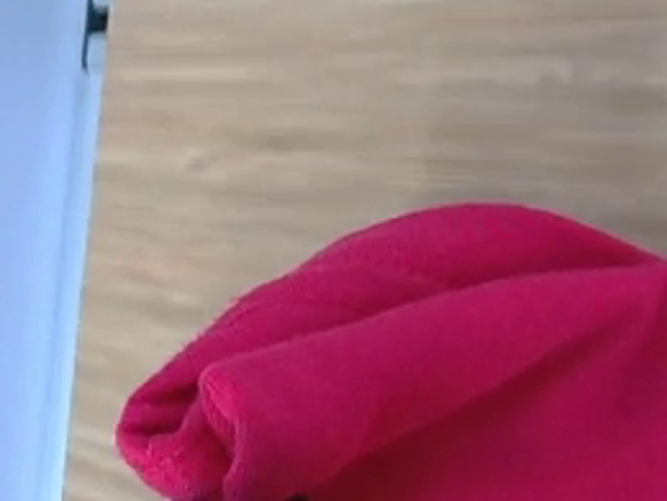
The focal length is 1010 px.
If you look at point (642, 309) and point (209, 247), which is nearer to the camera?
point (642, 309)

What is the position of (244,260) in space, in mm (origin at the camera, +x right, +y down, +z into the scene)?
(-23, 3, 257)

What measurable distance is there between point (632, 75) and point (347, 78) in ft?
0.222

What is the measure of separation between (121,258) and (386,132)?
93 millimetres

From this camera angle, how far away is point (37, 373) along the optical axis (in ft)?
1.151

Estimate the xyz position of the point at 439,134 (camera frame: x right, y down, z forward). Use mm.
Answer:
(23, -25, 226)

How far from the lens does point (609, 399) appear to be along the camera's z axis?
0.172 meters

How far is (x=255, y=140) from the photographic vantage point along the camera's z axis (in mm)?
258

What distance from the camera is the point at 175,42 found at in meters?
0.278

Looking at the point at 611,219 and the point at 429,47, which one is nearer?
the point at 611,219

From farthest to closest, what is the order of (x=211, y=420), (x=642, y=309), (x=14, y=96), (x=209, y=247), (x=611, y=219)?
1. (x=14, y=96)
2. (x=209, y=247)
3. (x=611, y=219)
4. (x=642, y=309)
5. (x=211, y=420)

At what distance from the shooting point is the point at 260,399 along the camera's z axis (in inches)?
4.95

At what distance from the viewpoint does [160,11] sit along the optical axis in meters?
0.283

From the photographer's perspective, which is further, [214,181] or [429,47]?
[214,181]

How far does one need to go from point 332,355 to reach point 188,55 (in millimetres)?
159

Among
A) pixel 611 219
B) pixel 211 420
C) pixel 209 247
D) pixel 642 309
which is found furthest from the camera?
pixel 209 247

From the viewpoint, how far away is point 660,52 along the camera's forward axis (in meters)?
0.199

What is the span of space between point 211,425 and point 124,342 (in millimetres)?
161

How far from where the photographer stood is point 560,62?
21.1cm

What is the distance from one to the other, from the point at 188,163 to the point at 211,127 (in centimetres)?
1.2

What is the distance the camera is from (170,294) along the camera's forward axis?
10.74 inches

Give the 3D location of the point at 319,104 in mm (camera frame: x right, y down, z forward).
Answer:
(-4, -34, 247)

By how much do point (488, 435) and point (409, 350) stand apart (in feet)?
0.102
